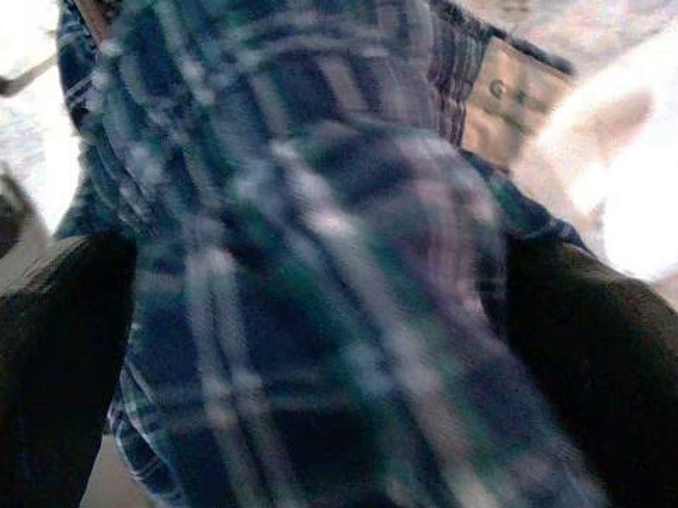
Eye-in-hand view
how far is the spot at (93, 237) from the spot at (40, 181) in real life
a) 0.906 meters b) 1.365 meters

a) 0.906 meters

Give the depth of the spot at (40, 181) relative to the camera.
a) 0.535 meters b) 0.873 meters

b) 0.873 meters

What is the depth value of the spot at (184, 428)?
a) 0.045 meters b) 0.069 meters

b) 0.069 meters

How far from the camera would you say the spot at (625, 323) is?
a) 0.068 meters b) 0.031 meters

a) 0.068 meters

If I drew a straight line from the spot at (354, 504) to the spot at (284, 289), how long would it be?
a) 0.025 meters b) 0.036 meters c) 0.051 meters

a) 0.025 meters

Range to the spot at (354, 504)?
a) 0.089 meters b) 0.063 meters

b) 0.063 meters

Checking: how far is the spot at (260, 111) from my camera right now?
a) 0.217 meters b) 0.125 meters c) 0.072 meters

c) 0.072 meters

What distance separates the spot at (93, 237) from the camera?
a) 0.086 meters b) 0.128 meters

a) 0.086 meters

